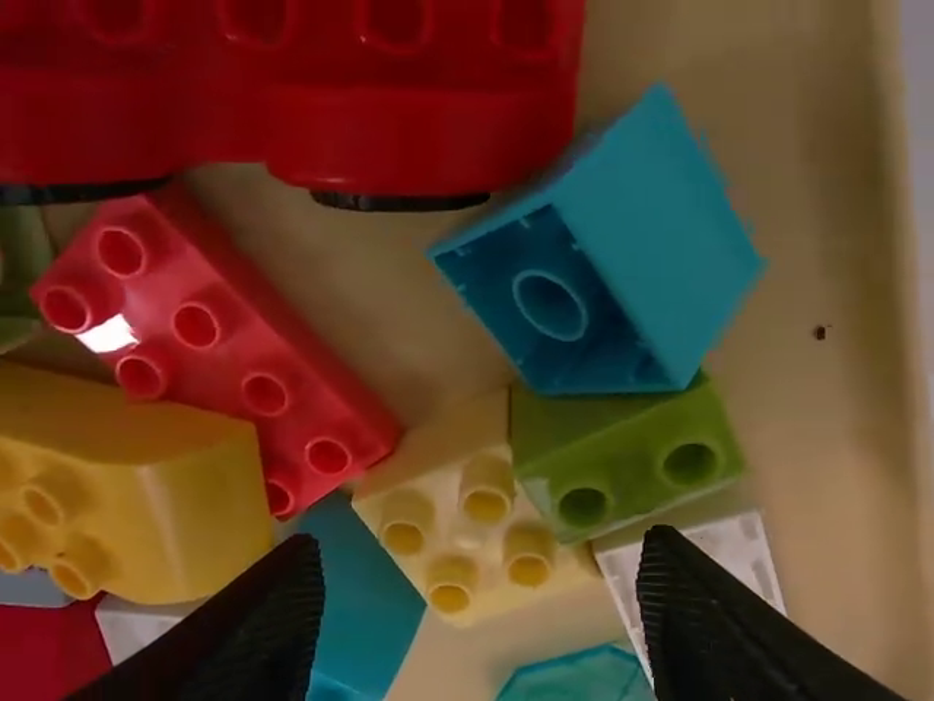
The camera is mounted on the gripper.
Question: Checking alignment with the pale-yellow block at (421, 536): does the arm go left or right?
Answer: left

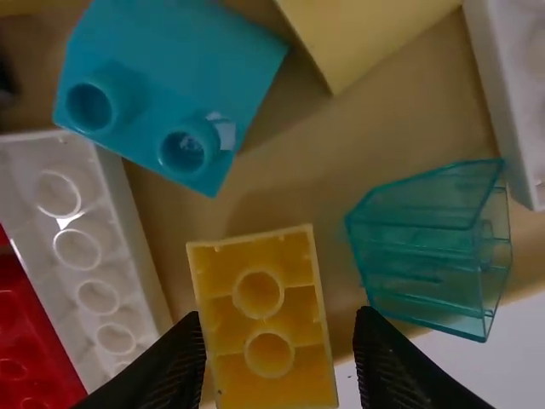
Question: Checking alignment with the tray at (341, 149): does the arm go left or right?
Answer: right

